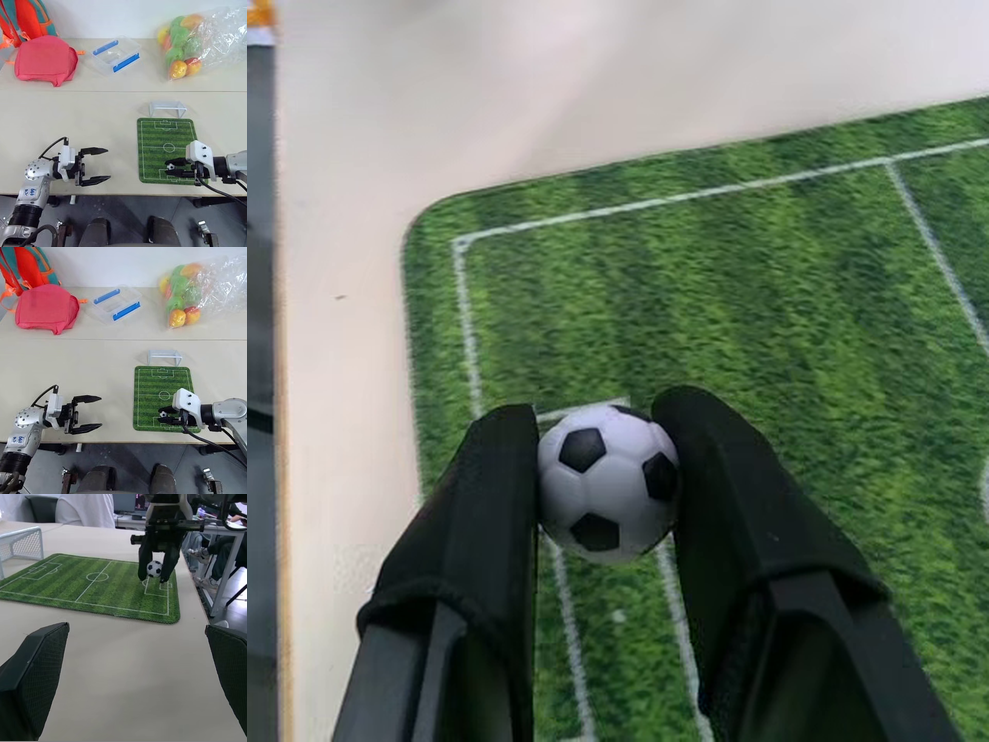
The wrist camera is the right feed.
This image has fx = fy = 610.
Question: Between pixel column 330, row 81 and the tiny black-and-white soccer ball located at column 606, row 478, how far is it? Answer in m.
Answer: 0.165 metres

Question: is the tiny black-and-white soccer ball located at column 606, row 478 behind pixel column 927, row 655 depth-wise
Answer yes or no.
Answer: No

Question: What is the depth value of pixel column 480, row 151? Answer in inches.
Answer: 6.4 inches

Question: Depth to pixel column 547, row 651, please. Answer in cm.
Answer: 10.9 centimetres

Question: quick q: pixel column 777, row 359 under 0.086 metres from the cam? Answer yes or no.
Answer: No

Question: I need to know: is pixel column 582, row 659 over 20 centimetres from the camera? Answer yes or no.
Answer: No

